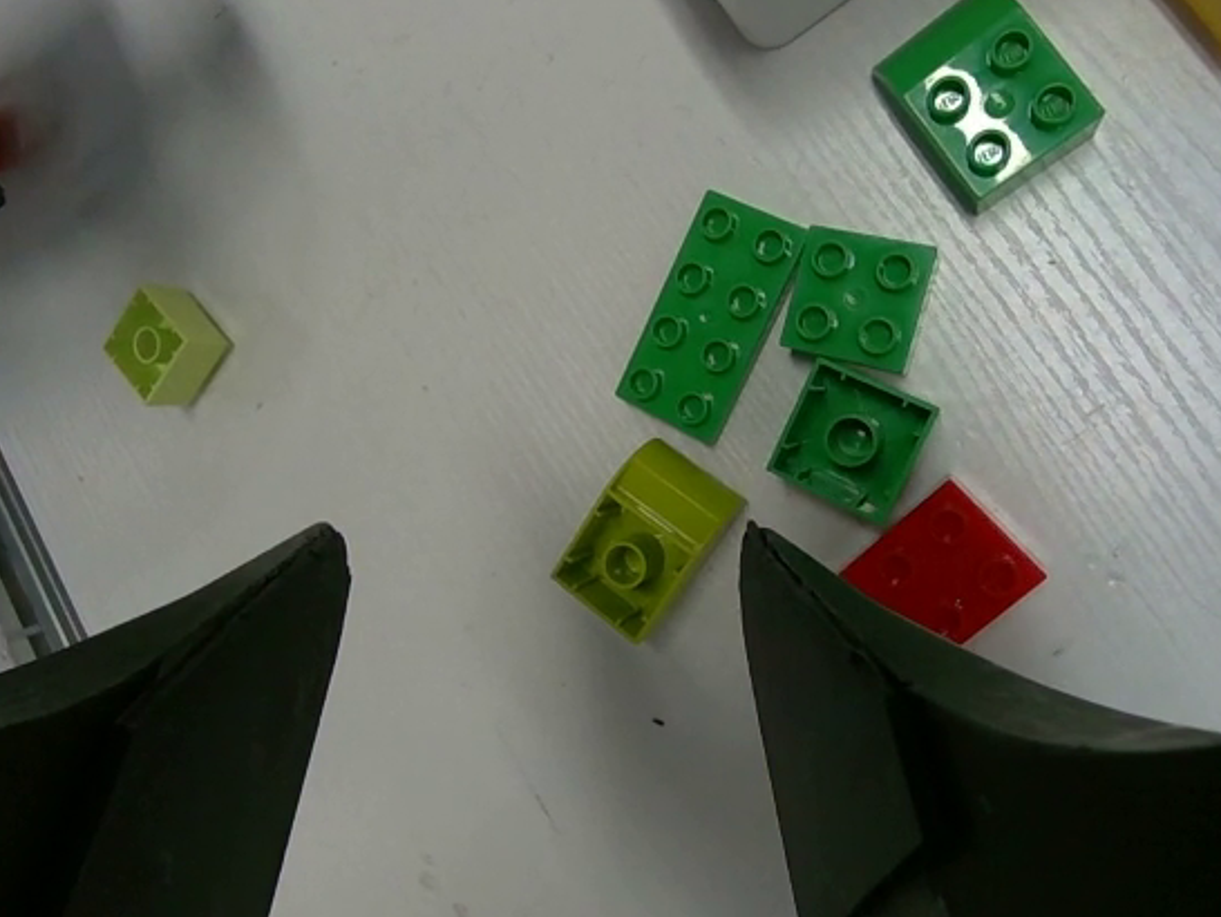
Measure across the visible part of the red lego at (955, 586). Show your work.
Physical span ≈ 3.1 cm
Endpoints: (896, 526), (990, 622)
Apparent span = √((990 − 896)² + (622 − 526)²) = 134 px
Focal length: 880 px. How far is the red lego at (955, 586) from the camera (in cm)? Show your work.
Depth = focal length × physical span ÷ apparent span = 880 × 3.1 ÷ 134 = 20.4 cm
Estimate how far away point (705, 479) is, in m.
0.246
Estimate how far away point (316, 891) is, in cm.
32.1
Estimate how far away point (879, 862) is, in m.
0.082
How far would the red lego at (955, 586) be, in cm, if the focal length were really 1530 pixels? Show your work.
Depth = focal length × physical span ÷ apparent span = 1530 × 3.1 ÷ 134 = 35.4 cm
